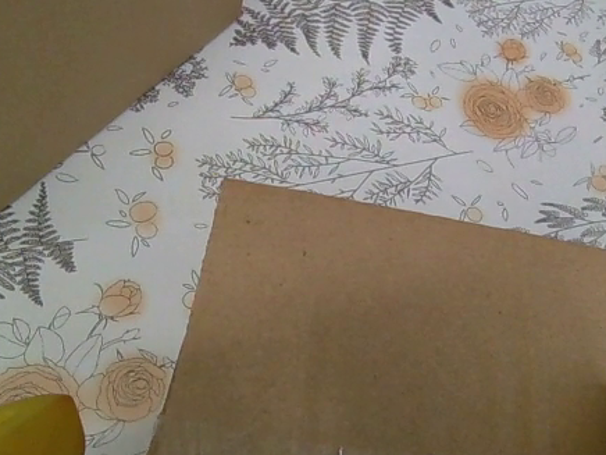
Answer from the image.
how to center the jaws on the carton at 49,0? left or right, up or down, how much
A) 10.7 centimetres right and 5.8 centimetres up
B) 10.7 centimetres left and 5.8 centimetres down
C) 10.7 centimetres left and 5.8 centimetres up
D) 10.7 centimetres right and 5.8 centimetres down
Answer: C
Along the line the hand is pointing, how far ahead of the fingertips does the carton at 49,0 lie?
A) 13.9 centimetres
B) 19.9 centimetres
C) 28.6 centimetres
Answer: A
